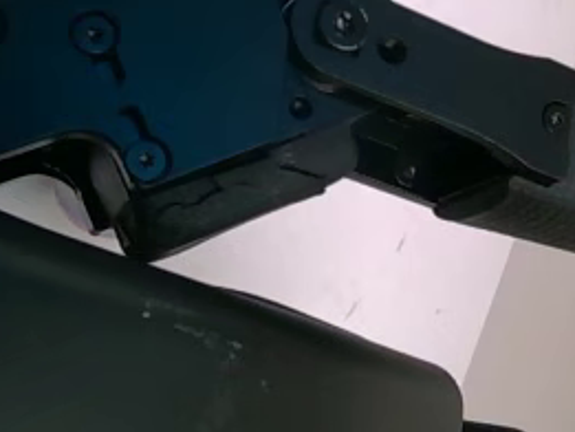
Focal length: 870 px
Query: farther from camera: the point at (545, 373) or the point at (183, 27)? Answer in a sentence.
Result: The point at (545, 373), it's more distant.
Query: Which is the closer of the two, the point at (547, 400) or the point at (322, 20)? Tell me briefly.
Result: Closer: the point at (322, 20)
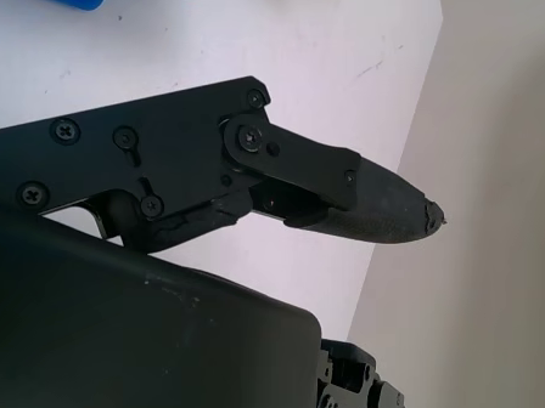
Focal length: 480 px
Query: farther from camera: the point at (287, 106) or the point at (257, 134)? Answer in a sentence.
Result: The point at (287, 106), it's more distant.
Query: Which is the closer of the two, the point at (285, 174) or the point at (308, 129)? Tell me briefly.
Result: Closer: the point at (285, 174)
